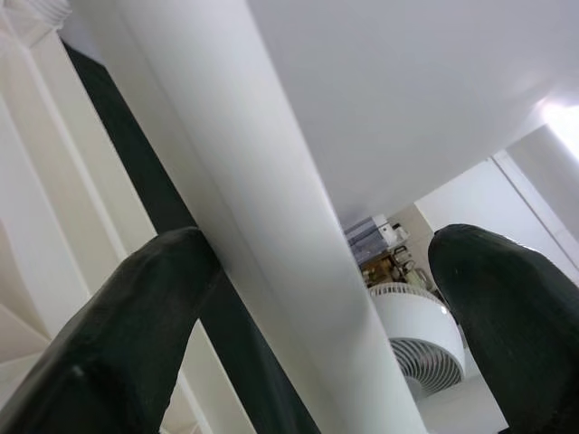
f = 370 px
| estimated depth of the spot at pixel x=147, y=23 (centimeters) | 7 |
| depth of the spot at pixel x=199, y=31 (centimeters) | 7 |
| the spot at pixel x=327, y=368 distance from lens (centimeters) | 9 |
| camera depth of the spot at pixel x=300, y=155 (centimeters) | 8 |
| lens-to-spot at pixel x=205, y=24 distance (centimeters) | 7 |
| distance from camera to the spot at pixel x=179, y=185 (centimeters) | 9 |
